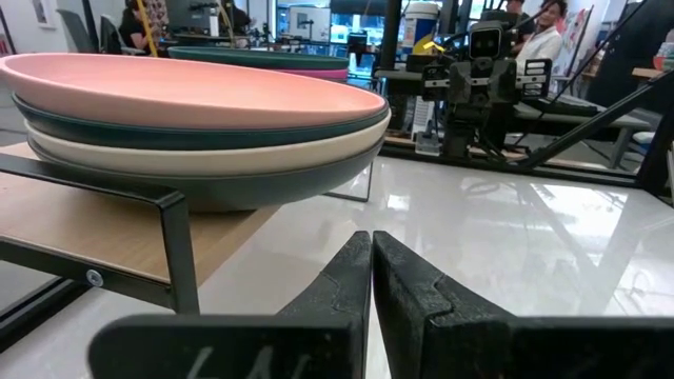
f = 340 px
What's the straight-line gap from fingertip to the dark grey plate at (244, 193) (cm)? 5.8 centimetres
